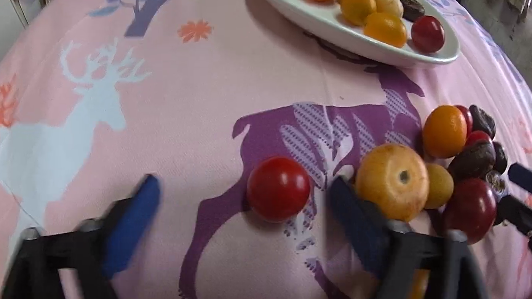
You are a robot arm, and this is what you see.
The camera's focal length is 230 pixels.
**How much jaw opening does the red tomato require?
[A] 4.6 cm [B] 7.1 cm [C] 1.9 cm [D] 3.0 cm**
D

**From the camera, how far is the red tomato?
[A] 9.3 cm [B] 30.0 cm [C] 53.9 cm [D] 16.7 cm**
A

